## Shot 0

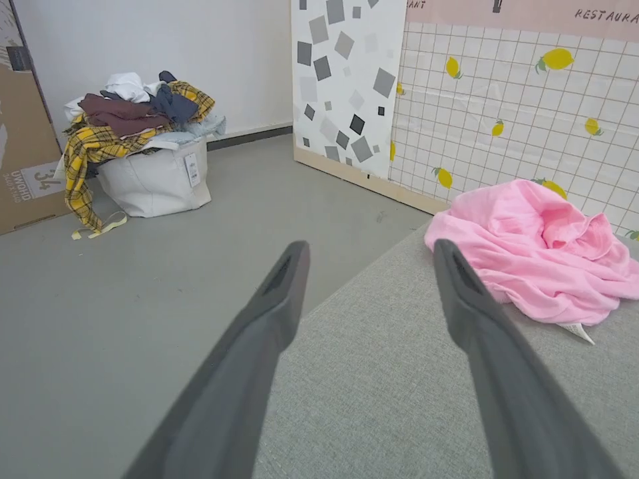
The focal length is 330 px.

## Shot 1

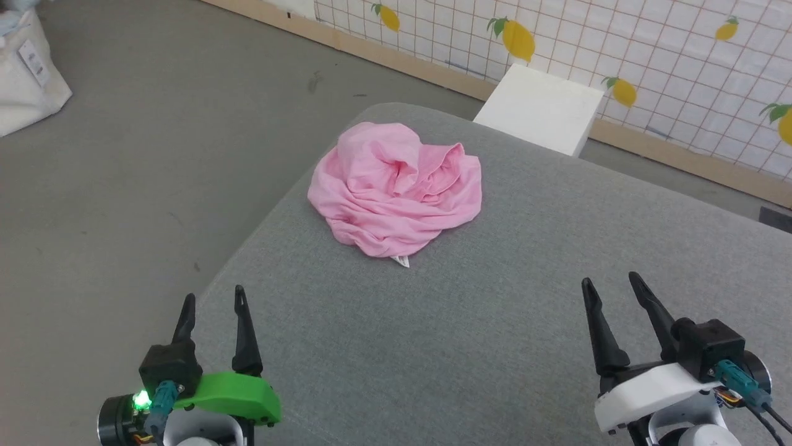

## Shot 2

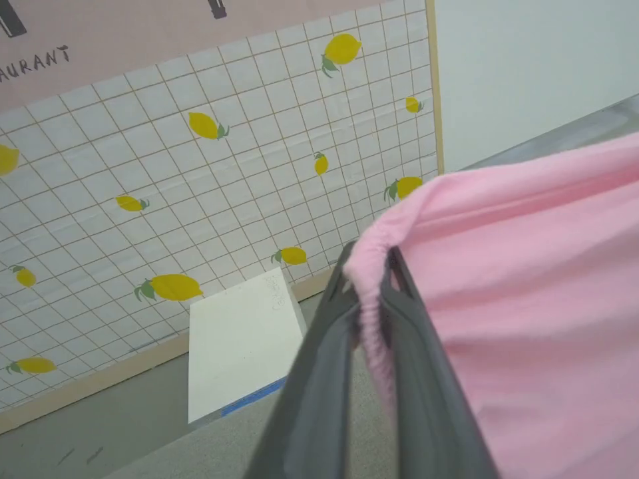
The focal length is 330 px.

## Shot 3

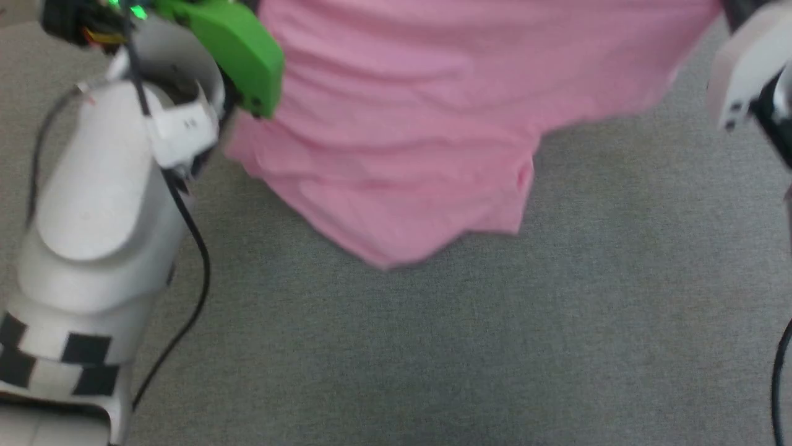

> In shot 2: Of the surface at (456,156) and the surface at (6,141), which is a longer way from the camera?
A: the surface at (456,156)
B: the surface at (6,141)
A
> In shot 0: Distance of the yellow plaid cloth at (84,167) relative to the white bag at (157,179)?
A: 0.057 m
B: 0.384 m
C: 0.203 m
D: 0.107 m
C
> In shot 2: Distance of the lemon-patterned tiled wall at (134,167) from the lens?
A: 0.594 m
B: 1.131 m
A
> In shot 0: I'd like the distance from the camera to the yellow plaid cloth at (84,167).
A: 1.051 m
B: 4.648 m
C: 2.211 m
A
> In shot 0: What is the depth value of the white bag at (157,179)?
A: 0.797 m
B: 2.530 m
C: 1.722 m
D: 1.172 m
D
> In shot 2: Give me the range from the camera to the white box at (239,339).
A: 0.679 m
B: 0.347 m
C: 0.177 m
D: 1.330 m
A
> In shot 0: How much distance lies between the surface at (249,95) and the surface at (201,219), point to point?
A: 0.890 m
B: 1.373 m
A
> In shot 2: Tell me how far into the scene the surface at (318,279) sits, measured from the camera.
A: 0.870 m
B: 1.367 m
A
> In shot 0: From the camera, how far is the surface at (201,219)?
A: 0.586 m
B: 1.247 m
B
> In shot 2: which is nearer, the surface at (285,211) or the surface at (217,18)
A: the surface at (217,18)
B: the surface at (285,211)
A
